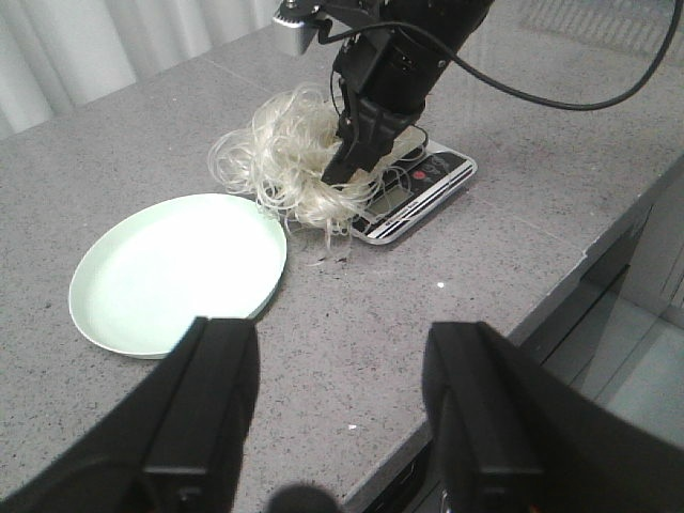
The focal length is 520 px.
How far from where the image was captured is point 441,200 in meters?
0.478

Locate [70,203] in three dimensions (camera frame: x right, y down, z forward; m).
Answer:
(-0.291, -0.031, 0.564)

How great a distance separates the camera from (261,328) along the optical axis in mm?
415

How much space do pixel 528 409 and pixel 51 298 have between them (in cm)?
47.6

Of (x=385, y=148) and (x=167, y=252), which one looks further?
(x=167, y=252)

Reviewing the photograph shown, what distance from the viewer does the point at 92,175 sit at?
0.599m

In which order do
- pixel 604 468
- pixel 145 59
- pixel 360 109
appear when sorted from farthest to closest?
pixel 145 59 → pixel 360 109 → pixel 604 468

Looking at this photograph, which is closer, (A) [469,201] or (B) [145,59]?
(A) [469,201]

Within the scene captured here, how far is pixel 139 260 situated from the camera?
479mm

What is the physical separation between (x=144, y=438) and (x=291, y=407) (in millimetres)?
302

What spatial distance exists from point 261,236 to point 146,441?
40.6 centimetres

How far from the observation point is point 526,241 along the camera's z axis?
45.4 cm

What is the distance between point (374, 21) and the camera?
346mm

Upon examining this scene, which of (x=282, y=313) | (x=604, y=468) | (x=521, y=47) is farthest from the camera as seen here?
(x=521, y=47)

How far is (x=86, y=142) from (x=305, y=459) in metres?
0.503

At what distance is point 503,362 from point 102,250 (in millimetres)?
456

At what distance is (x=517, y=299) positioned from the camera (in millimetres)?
409

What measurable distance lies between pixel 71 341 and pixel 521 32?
2.237 ft

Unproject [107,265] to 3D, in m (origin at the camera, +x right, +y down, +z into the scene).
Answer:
(-0.210, 0.029, 0.471)

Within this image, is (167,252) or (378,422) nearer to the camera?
(378,422)

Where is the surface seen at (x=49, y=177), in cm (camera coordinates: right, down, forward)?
(-33.5, -6.3, 60.4)

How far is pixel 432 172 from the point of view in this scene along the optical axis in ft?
1.644

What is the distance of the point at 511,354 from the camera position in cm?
9.6
